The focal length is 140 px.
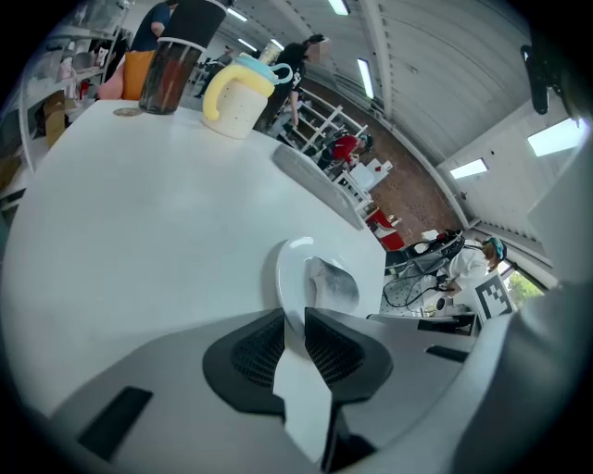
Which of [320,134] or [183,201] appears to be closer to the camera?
[183,201]

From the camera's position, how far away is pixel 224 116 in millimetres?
210

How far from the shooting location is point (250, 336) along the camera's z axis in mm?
64

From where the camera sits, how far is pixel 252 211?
6.73 inches

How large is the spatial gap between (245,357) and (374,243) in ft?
1.79

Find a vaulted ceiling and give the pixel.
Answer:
(436, 75)

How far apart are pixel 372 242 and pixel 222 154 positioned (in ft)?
1.68

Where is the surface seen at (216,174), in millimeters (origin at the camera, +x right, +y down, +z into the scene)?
(-107, -87, 165)

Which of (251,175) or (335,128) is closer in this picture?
(251,175)

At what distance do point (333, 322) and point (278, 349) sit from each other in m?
0.05

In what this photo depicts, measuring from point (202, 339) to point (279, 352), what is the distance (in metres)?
0.06

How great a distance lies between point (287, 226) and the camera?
20.0 cm

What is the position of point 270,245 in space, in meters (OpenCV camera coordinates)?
(-0.028, 0.008, 0.156)

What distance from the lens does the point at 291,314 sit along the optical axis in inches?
4.69

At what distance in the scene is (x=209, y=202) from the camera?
13.6 cm

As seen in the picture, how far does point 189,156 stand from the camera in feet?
0.49

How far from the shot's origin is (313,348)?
0.09 meters

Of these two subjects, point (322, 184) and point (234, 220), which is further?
point (322, 184)
